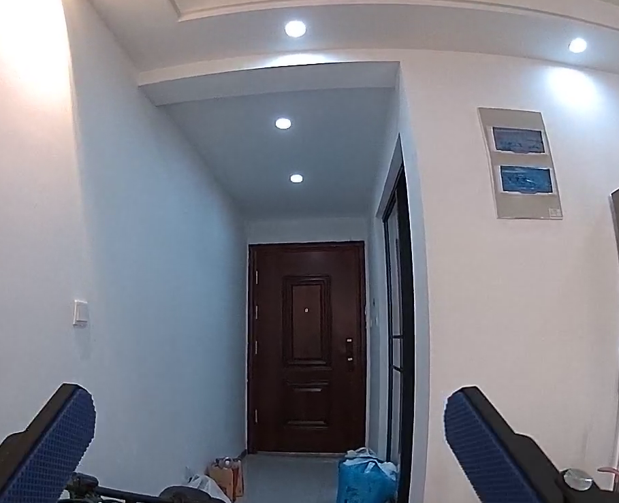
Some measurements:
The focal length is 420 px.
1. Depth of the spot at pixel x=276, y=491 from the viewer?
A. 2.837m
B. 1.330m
A. 2.837m
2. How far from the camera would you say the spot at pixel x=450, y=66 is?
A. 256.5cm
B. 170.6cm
B. 170.6cm
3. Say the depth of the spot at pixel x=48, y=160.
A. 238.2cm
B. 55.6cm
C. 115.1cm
C. 115.1cm
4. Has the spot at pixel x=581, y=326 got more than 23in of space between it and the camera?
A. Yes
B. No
A. Yes
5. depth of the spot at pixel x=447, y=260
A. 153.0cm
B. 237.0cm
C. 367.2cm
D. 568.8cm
A. 153.0cm
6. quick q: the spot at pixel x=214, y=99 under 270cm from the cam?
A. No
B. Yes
B. Yes
